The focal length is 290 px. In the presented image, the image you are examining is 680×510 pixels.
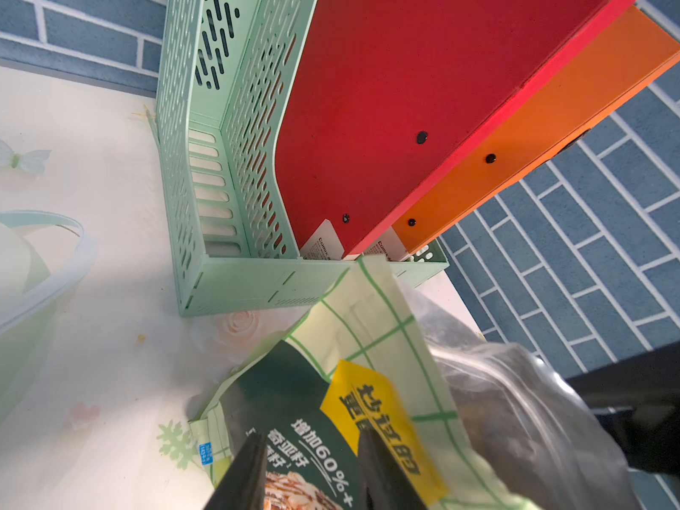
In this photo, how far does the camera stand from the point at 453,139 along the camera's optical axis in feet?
0.69

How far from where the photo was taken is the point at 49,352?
7.17 inches

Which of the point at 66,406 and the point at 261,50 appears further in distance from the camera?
the point at 261,50

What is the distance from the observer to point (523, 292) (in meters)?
0.56

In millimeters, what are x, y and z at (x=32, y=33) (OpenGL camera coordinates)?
(-329, 222, -287)

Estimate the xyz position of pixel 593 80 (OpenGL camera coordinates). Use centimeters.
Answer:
(19.4, 12.7, -25.3)

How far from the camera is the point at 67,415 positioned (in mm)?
172

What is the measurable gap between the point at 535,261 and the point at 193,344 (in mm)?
567

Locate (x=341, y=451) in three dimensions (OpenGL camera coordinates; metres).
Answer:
(0.000, -0.066, -0.099)

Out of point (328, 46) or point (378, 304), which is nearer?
point (378, 304)

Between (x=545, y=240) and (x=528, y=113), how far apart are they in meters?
0.33

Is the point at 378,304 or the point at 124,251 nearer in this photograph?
the point at 378,304

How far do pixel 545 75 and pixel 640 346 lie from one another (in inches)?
19.22

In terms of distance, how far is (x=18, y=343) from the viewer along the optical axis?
17.5 cm

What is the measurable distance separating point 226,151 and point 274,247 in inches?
6.96

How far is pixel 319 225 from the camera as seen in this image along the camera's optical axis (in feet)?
1.01

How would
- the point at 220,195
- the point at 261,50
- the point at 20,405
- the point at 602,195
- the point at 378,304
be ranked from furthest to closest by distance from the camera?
the point at 602,195
the point at 220,195
the point at 261,50
the point at 20,405
the point at 378,304

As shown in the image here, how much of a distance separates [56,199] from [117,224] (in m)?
0.05

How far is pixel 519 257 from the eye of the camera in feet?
1.84

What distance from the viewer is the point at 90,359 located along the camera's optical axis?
0.19 meters

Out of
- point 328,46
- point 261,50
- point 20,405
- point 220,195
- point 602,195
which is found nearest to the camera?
point 20,405

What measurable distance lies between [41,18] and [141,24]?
0.09 meters

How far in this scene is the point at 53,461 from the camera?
158 mm
